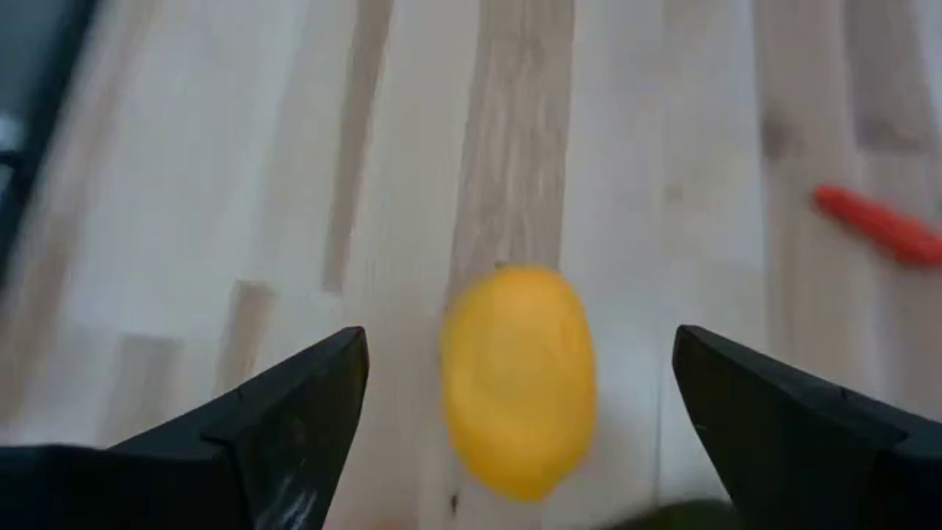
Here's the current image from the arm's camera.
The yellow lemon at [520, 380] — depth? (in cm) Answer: 14.1
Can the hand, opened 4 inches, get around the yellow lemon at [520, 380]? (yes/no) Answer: yes
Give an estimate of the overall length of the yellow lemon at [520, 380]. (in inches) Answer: 3.0
